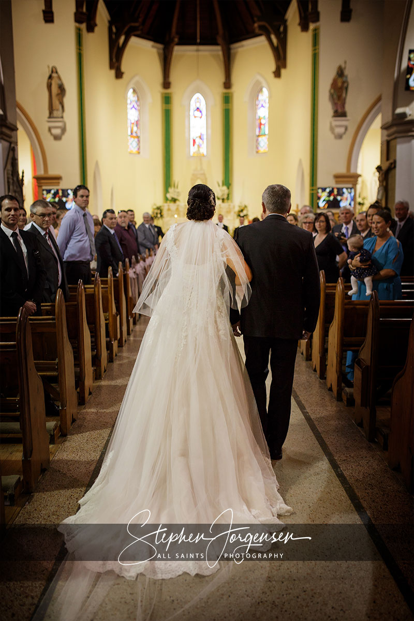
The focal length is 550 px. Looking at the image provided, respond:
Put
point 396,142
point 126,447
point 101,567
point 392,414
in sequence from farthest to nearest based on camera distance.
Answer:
point 396,142 > point 392,414 > point 126,447 > point 101,567

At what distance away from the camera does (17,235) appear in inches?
160

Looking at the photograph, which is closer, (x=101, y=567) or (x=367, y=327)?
(x=101, y=567)

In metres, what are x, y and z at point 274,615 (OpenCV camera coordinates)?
(0.24, 1.11, 1.98)

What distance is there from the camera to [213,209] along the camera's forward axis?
2803 mm

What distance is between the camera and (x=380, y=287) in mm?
4551

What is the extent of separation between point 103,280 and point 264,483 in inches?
163

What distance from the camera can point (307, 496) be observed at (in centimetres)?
283

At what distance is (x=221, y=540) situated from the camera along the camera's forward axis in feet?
7.60

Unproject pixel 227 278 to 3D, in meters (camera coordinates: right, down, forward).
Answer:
(0.11, -0.16, 2.79)

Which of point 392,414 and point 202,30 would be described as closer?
point 392,414

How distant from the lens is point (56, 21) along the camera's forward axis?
452 inches

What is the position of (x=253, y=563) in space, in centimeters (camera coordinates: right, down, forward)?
(19, 105, 226)

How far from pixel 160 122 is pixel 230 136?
224cm

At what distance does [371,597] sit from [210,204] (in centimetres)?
188

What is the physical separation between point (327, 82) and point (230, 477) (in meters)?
11.1

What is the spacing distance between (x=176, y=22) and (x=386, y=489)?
613 inches

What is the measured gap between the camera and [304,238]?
9.79ft

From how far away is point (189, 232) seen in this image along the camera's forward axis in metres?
2.76

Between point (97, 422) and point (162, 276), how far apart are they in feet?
5.18

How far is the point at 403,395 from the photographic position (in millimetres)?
2984

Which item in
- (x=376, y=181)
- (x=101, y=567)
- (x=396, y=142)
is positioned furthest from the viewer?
(x=376, y=181)
